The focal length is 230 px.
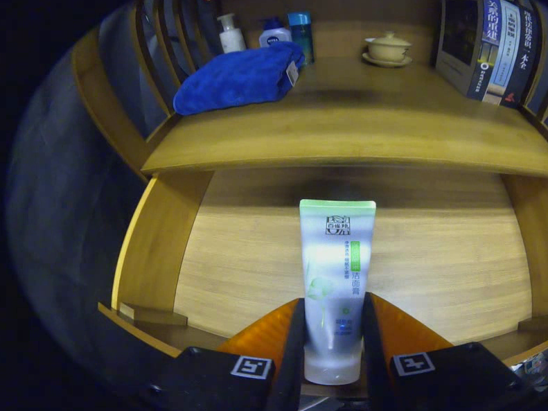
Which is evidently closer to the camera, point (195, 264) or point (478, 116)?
point (478, 116)

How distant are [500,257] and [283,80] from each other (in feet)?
1.31

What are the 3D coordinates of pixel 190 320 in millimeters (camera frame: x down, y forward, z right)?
(172, 258, -125)

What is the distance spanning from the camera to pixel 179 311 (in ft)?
0.88

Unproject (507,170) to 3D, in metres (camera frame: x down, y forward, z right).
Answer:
(-0.044, 0.131, 0.223)

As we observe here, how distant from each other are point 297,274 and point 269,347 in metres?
0.18

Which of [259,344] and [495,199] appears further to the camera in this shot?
[495,199]

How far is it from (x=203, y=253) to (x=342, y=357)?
9.93 inches

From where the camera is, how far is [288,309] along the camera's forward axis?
0.408 ft

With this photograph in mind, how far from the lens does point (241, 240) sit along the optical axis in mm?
307

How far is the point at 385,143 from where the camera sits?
179mm

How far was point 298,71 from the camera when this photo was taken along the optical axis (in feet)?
0.99

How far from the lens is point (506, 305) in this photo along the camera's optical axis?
14.2 cm

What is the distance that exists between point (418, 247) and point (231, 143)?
0.26 meters

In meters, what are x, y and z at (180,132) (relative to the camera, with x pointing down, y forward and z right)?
(-0.114, 0.287, -0.138)

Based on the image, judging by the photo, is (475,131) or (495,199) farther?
(495,199)

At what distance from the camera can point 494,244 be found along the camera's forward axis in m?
0.19

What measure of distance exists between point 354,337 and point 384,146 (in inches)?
6.89

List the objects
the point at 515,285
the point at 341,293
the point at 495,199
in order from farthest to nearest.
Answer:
the point at 495,199
the point at 515,285
the point at 341,293

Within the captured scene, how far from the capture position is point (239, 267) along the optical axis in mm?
285

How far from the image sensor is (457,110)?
18.9 centimetres

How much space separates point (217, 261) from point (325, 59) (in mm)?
465

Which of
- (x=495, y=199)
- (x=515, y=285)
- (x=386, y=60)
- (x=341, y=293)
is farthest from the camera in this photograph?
(x=386, y=60)
